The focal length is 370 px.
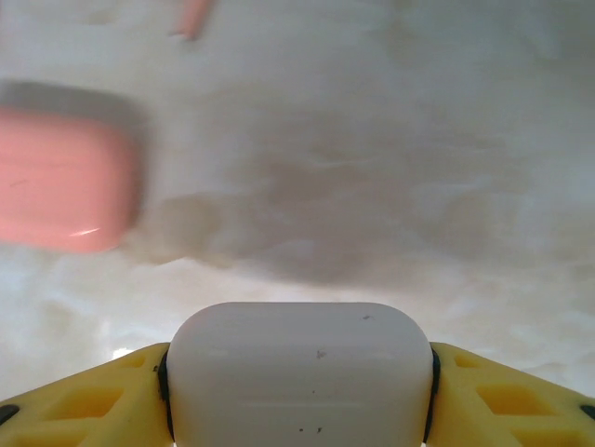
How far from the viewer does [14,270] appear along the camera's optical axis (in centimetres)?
13.8

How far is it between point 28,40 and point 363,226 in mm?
134

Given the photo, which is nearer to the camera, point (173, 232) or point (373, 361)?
point (373, 361)

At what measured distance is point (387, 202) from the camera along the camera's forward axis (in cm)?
13.2

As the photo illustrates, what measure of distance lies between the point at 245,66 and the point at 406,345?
0.102m

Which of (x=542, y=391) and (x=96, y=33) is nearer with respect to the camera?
(x=542, y=391)

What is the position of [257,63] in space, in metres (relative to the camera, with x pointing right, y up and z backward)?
(-0.014, 0.056, -0.125)

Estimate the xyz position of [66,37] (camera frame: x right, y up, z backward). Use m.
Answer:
(-0.080, 0.066, -0.125)

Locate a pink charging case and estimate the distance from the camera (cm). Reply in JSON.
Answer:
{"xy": [60, 182], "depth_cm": 11.2}

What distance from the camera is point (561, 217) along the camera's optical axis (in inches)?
5.18

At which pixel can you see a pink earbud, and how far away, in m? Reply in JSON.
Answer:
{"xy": [191, 14], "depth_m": 0.121}

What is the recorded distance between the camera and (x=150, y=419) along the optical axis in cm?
7.3

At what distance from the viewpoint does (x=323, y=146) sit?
129 millimetres

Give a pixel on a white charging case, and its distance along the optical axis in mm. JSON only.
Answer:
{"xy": [298, 369], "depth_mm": 74}

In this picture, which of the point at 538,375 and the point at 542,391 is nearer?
the point at 542,391

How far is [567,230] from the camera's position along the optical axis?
0.132 metres

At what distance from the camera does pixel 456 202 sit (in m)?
0.132

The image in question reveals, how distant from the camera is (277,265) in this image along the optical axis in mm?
136

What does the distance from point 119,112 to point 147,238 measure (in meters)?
0.046

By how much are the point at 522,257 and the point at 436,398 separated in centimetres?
8.0
